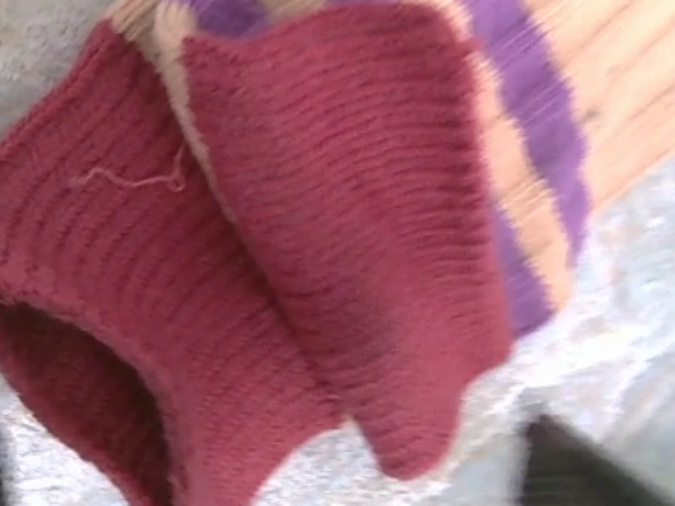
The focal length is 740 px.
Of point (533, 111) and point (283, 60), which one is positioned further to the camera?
point (533, 111)

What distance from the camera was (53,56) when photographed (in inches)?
3.80

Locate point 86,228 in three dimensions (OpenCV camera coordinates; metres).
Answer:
(-0.033, -0.003, 0.093)

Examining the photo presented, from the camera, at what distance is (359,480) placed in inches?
5.96

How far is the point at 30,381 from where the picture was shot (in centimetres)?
9.4

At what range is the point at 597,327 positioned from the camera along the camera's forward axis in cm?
18.2

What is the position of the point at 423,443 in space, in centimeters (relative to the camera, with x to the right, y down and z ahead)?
(1.4, 3.2, 12.7)

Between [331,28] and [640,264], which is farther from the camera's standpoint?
[640,264]

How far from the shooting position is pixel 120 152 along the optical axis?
0.10 metres

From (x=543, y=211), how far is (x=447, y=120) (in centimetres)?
4.4

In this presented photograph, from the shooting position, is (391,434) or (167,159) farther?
(391,434)

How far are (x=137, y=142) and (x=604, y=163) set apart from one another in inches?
3.89

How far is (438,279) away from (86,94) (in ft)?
0.21

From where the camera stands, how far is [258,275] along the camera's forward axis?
0.11 meters

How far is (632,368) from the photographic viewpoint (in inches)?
7.67

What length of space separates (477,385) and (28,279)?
10.7 cm

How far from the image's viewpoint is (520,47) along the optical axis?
13.0cm

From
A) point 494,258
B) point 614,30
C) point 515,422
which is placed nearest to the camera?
point 494,258

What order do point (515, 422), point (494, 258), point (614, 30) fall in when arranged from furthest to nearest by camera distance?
point (515, 422), point (614, 30), point (494, 258)

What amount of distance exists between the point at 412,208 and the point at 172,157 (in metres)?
0.04

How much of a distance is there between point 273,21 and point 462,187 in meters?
0.04

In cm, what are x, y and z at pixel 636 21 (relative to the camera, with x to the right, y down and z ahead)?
(5.8, -4.5, 14.6)

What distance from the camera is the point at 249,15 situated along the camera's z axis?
0.325 ft
